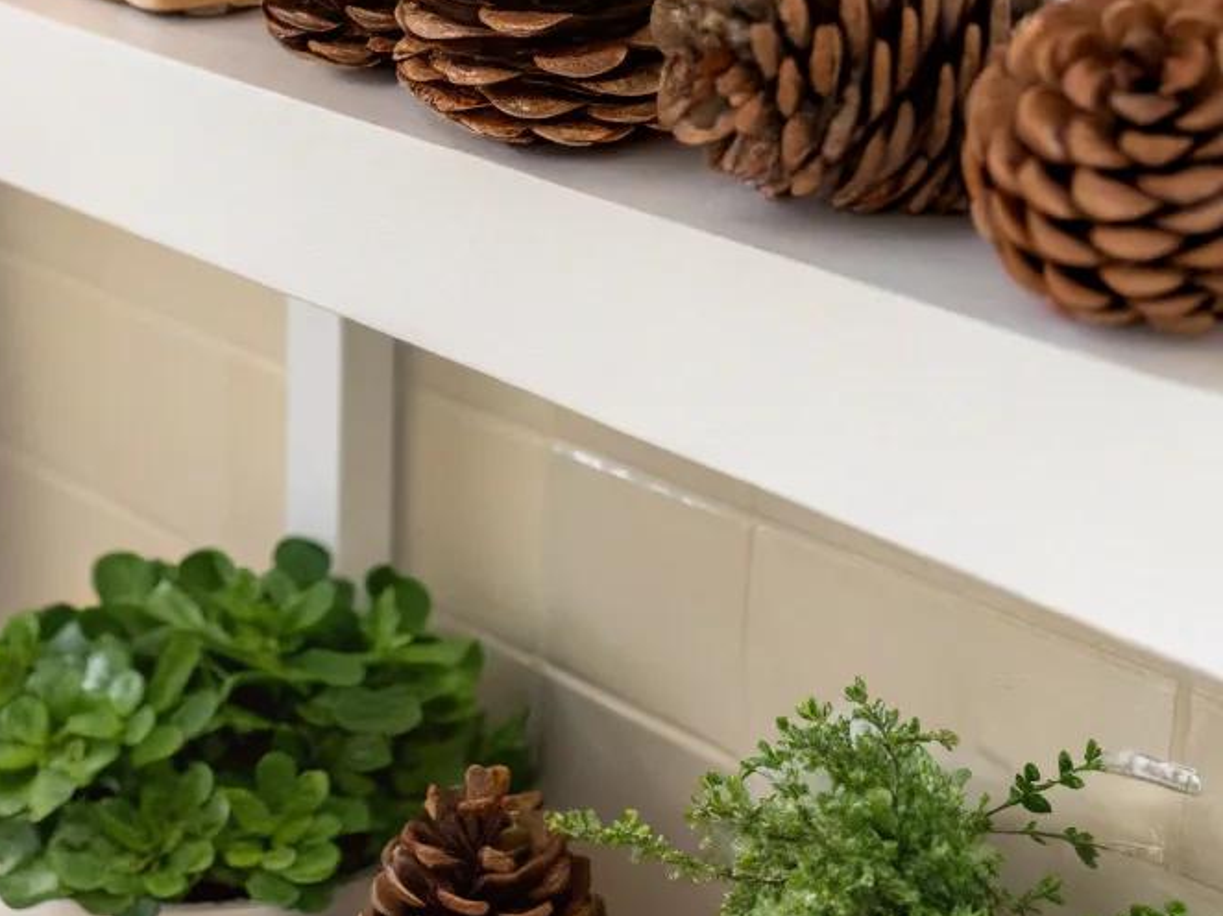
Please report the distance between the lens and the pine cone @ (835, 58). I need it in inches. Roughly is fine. 31 inches
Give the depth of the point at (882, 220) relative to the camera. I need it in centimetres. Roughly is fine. 83 centimetres
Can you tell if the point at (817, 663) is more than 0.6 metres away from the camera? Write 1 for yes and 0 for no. 1
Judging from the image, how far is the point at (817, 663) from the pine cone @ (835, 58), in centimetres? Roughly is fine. 35 centimetres
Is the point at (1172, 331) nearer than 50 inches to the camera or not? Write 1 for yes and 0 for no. 1
